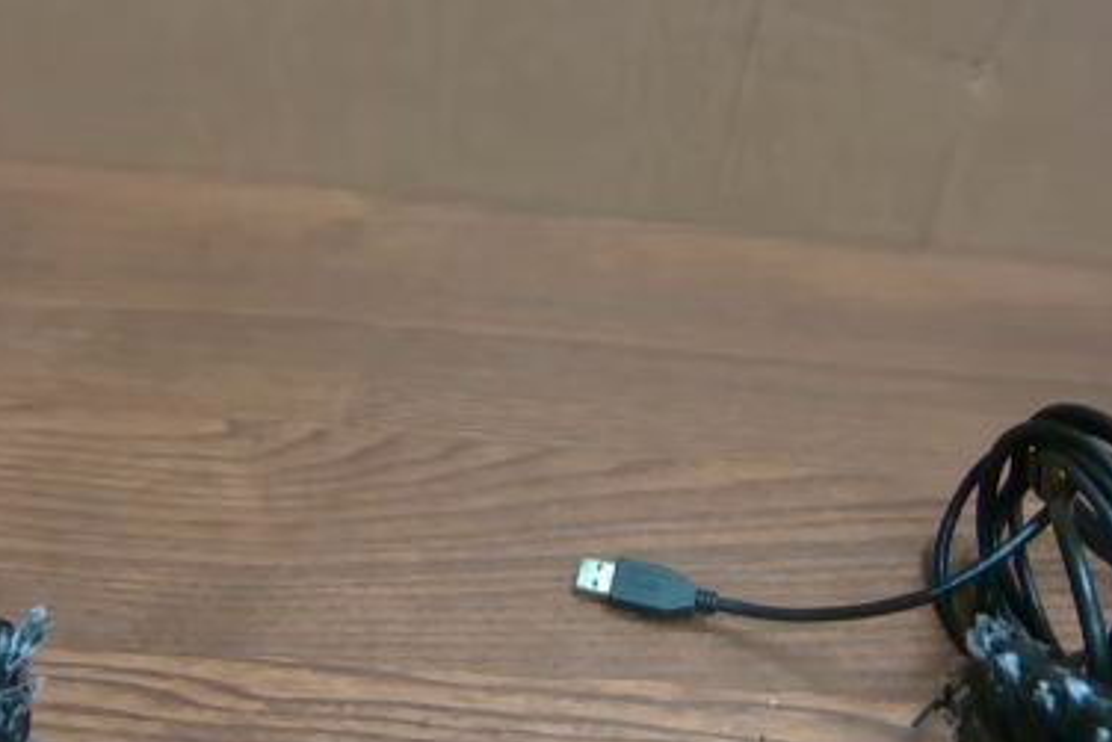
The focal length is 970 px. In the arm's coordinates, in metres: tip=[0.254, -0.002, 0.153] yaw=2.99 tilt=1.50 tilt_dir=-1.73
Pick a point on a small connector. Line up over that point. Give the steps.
Small connector: at (634, 586)
Going straight down, the gripper lands: below the picture
Offset right in the picture ≈ 0.062 m
Offset up in the picture ≈ 0.177 m
Picture right, in the arm's axes = (cos(yaw), sin(yaw)) = (cos(2.99), sin(2.99)) = (-0.989, 0.151)
Picture up, in the arm's axes = (-sin(yaw), cos(yaw)) = (-0.151, -0.989)
Move = offset right · picture right + offset up · picture up = 0.062 · (-0.989, 0.151) + 0.177 · (-0.151, -0.989) = (-0.088, -0.166) m
New position = tip + move = (0.254, -0.002) + (-0.088, -0.166) = (0.166, -0.168) m
Length of the move = √((-0.088)² + (-0.166)²) = 0.188 m
Lined up before moving (within 0.02 m)? 0.188 ≥ 0.02, so no
